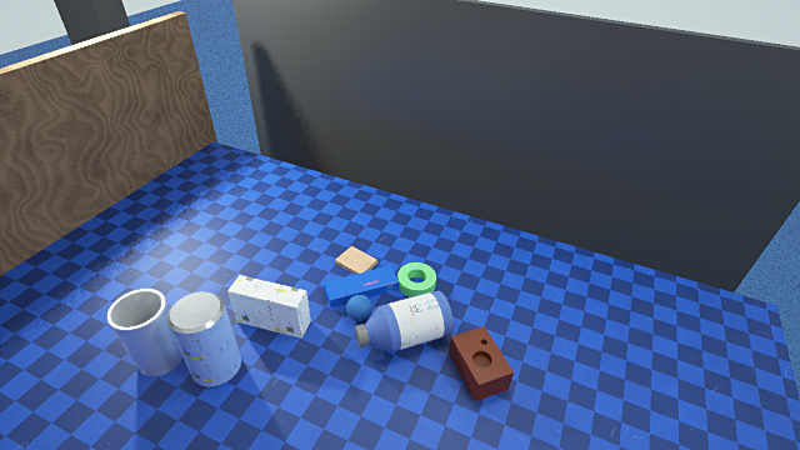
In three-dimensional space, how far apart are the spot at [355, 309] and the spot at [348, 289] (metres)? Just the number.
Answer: 0.057
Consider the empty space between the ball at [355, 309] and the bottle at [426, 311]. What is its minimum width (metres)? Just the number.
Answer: 0.014
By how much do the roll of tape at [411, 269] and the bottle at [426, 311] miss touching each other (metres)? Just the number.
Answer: 0.032
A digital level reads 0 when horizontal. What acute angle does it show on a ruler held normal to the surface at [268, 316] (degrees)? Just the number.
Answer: 0
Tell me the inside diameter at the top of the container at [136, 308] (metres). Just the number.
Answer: 0.060
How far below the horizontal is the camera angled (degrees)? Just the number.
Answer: 39
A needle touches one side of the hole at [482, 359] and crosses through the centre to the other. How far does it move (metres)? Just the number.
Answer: 0.026
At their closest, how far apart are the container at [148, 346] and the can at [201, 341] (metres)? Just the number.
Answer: 0.017
